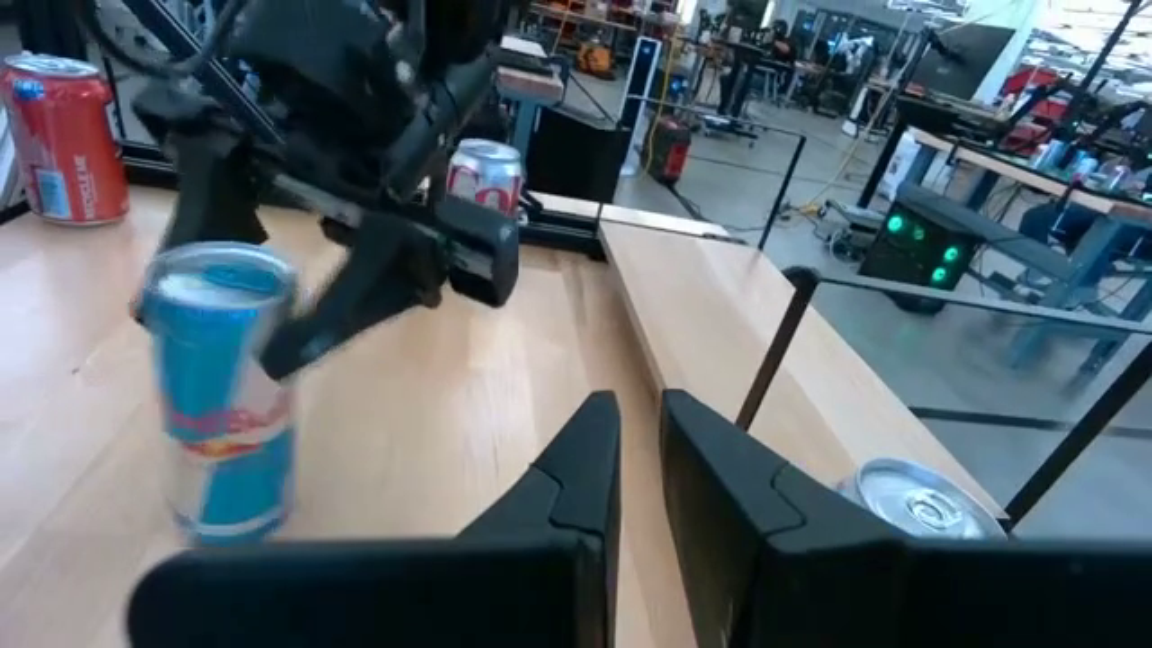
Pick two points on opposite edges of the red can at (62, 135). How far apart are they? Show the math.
Actual size ≈ 13.0 cm
Edges: (47, 54), (80, 225)
Size in the image = sqrt((80 - 47)^2 + (225 - 54)^2) = 174 px
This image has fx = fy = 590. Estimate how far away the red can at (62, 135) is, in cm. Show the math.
Distance = focal length * actual size / size in the image = 590 * 13.0 / 174 = 44.1 cm
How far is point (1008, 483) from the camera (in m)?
1.938
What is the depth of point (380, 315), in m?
0.258
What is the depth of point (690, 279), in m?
0.566
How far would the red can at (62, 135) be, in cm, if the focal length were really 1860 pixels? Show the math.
Distance = focal length * actual size / size in the image = 1860 * 13.0 / 174 = 139.0 cm
